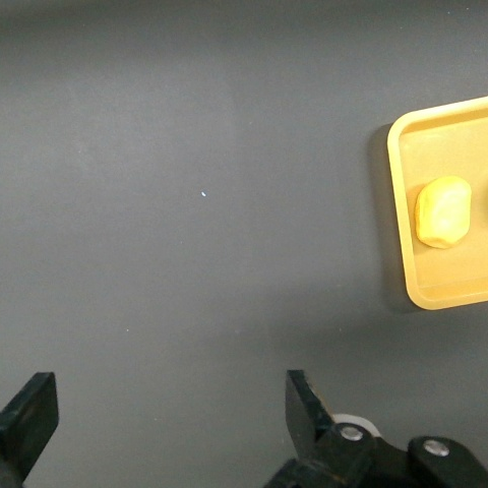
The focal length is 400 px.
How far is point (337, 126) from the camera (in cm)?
53.0
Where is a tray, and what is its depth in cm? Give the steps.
Location: (409, 273)
Edge pixels: (450, 104), (476, 302)
Size in pixels = sqrt((476 - 450)^2 + (302 - 104)^2) = 200 px
Real size: about 26.4 cm
Depth = focal length * real size / size in pixels = 400 * 26.4 / 200 = 52.8 cm
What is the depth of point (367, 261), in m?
0.55
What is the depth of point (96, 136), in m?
0.55
